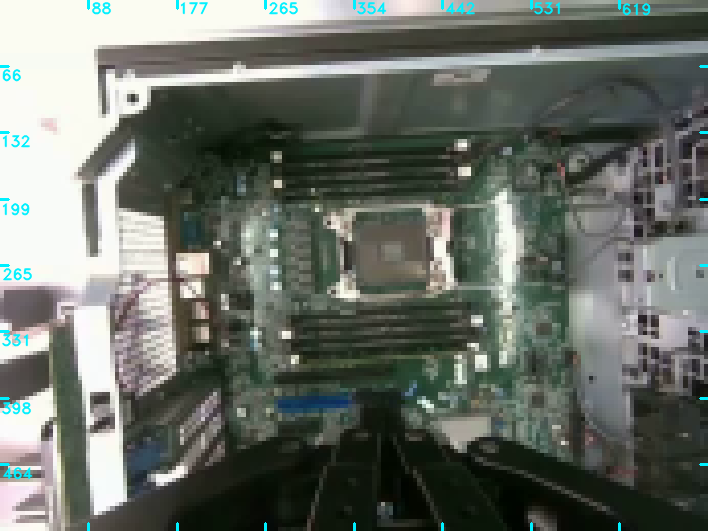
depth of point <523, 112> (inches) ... 12.1
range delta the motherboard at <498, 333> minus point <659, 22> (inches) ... 6.0
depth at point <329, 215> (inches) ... 13.7
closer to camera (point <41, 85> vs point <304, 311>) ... point <41, 85>
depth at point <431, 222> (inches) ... 13.7
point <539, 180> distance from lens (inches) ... 13.7
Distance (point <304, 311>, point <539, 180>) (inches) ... 8.5
